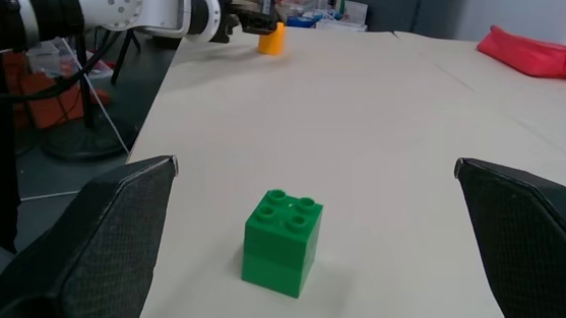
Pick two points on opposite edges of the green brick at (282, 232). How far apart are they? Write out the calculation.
Physical size: about 4.7 cm
Edge pixels: (267, 287), (292, 197)
Apparent size = sqrt((292 - 267)^2 + (287 - 197)^2) = 93 px
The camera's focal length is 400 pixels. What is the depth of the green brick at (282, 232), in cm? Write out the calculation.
Depth = focal length * physical size / apparent size = 400 * 4.7 / 93 = 20.2 cm
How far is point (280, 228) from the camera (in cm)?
19.2
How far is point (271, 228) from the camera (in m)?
0.191
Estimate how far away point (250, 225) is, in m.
0.191
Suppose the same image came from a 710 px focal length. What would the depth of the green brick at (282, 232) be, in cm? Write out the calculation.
Depth = focal length * physical size / apparent size = 710 * 4.7 / 93 = 35.9 cm
